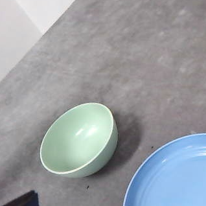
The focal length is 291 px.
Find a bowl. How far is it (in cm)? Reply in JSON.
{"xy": [78, 139], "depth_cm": 53.6}
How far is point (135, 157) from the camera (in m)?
0.462
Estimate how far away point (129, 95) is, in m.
0.553
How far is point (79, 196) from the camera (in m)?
0.461
